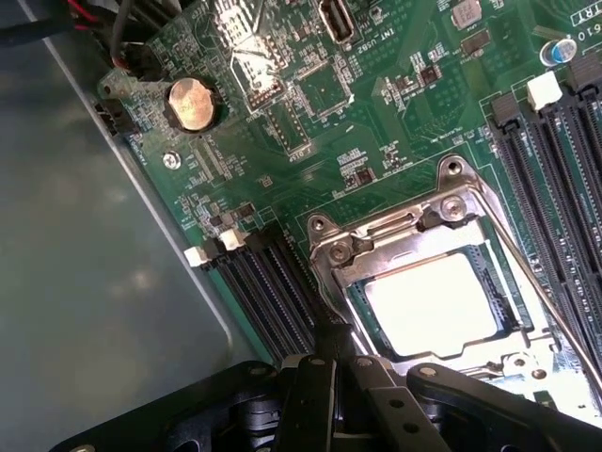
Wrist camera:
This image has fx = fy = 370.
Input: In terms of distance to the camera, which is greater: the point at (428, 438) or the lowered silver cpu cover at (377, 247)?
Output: lowered silver cpu cover at (377, 247)
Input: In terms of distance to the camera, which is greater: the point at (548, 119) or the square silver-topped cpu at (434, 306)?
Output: square silver-topped cpu at (434, 306)
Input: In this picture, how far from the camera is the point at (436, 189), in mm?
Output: 135
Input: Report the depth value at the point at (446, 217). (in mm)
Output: 132
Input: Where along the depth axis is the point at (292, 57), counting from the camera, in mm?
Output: 133
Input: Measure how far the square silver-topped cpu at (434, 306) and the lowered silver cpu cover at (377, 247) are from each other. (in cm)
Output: 3.2
